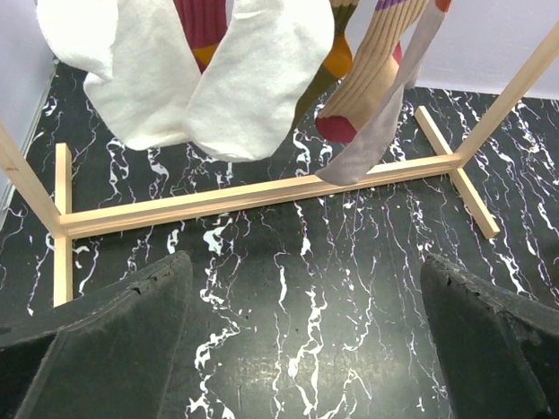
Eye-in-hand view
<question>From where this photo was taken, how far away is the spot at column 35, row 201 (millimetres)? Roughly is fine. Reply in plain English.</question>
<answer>Judging by eye, the spot at column 35, row 201 is 421 mm from the camera.</answer>
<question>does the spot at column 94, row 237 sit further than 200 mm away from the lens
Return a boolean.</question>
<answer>True</answer>
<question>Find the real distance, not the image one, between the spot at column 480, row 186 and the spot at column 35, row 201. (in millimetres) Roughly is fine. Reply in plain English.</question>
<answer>The spot at column 35, row 201 lies at a distance from the spot at column 480, row 186 of about 642 mm.</answer>
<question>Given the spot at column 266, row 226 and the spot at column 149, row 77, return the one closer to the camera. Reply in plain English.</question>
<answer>Between the spot at column 266, row 226 and the spot at column 149, row 77, the one closer to the camera is the spot at column 149, row 77.</answer>
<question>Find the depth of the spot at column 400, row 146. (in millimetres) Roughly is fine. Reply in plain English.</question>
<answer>Relative to the camera, the spot at column 400, row 146 sits at a depth of 668 mm.</answer>
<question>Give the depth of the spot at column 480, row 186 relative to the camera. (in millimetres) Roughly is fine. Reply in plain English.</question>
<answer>The z-distance from the camera to the spot at column 480, row 186 is 645 mm.</answer>
